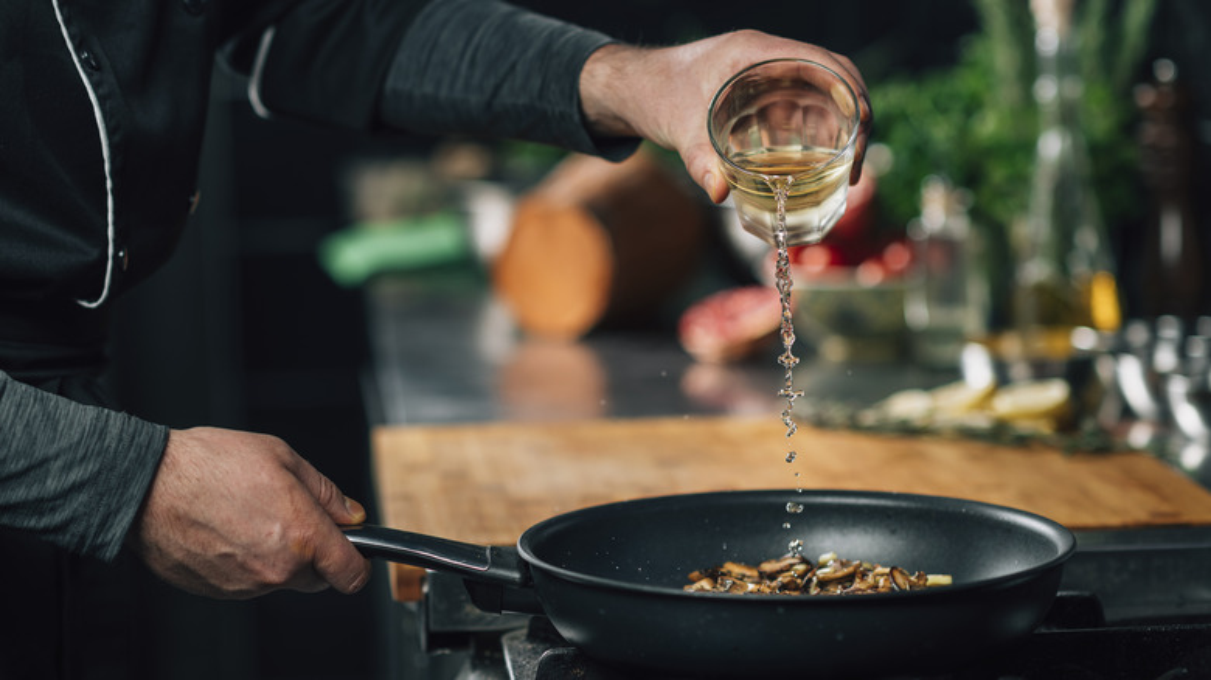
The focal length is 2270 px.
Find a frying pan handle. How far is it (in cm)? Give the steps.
Position in the image: (455, 558)
Edges: (345, 527), (541, 607)
Apparent size = √((541 - 345)² + (607 - 527)²) = 212 px
Real size ≈ 9.9 cm
Depth = focal length × real size / apparent size = 2270 × 9.9 / 212 = 106.0 cm
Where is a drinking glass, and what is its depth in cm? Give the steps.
Position in the image: (786, 146)
Edges: (778, 59), (795, 244)
Apparent size = √((795 - 778)² + (244 - 59)²) = 186 px
Real size ≈ 9.6 cm
Depth = focal length × real size / apparent size = 2270 × 9.6 / 186 = 117.2 cm
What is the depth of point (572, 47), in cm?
132.5
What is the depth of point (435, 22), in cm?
141.8
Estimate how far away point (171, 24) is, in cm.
132.4
